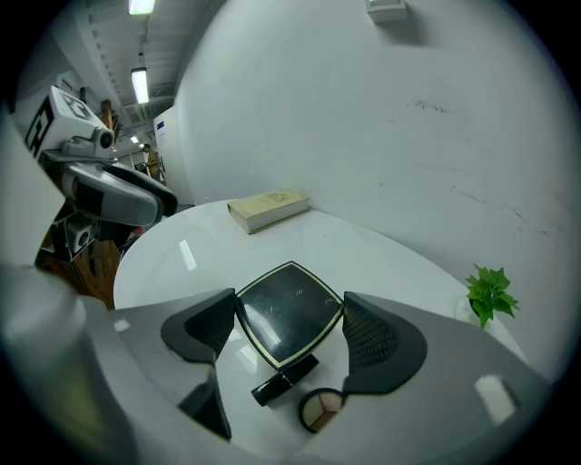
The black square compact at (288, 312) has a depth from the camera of 8.6 centimetres.
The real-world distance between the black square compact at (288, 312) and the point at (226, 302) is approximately 4.2 centimetres.
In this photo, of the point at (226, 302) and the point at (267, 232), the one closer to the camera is the point at (226, 302).
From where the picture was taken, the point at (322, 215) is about 42.2 centimetres away.
